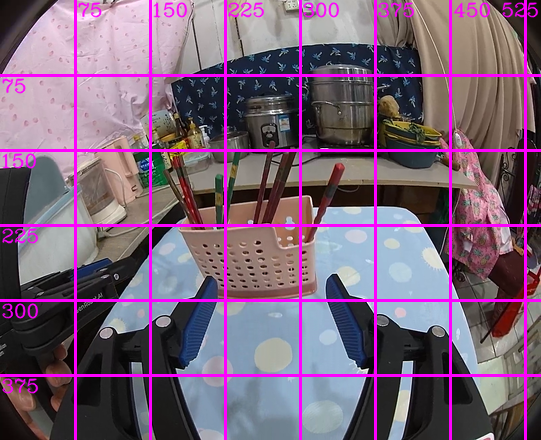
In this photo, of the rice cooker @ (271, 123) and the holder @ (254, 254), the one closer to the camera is the holder.
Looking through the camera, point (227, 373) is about 23.3 centimeters away.
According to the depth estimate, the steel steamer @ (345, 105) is 62.5 centimeters from the camera.
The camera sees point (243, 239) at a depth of 26.3 centimeters.
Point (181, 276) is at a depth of 40.4 centimeters.
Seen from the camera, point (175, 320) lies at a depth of 7.7 centimeters.
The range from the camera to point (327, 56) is 77.5 centimeters.
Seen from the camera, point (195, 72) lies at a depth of 91.6 centimeters.
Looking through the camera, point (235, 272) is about 30.1 centimeters away.
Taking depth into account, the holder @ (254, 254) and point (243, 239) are 2.7 centimeters apart.
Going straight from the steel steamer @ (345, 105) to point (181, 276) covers 73.7 centimeters.
